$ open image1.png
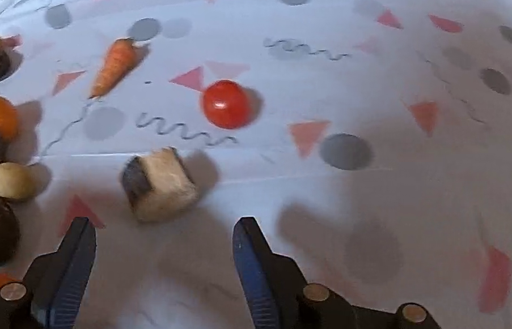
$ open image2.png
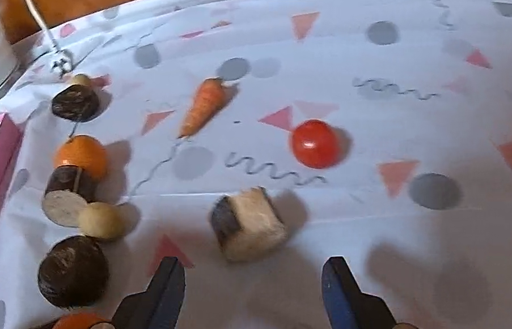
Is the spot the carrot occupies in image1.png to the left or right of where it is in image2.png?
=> left
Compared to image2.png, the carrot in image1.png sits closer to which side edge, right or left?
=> left
